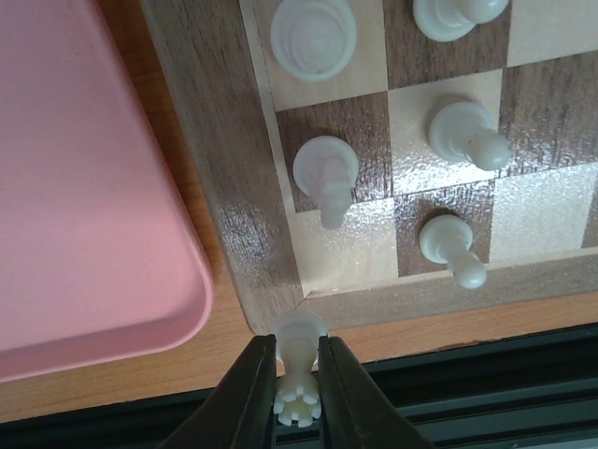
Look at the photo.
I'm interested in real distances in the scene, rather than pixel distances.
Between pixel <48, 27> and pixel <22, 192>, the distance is 5.7 cm.
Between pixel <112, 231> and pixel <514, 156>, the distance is 13.7 cm.
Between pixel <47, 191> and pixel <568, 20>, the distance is 16.3 cm.
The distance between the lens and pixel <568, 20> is 8.7 cm.
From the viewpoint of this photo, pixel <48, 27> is 10.3 cm away.
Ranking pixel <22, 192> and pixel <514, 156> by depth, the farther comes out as pixel <22, 192>.
